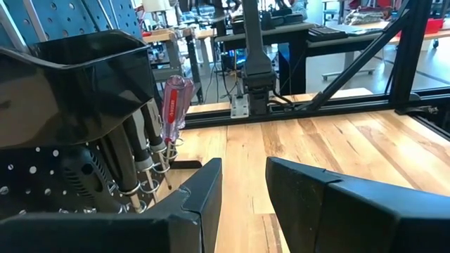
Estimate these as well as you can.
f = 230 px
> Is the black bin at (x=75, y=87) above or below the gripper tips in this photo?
above
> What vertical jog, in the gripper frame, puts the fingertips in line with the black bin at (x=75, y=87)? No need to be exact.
up by 4 cm
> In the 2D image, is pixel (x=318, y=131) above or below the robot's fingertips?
above
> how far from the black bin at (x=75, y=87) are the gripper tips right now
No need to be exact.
roughly 9 cm
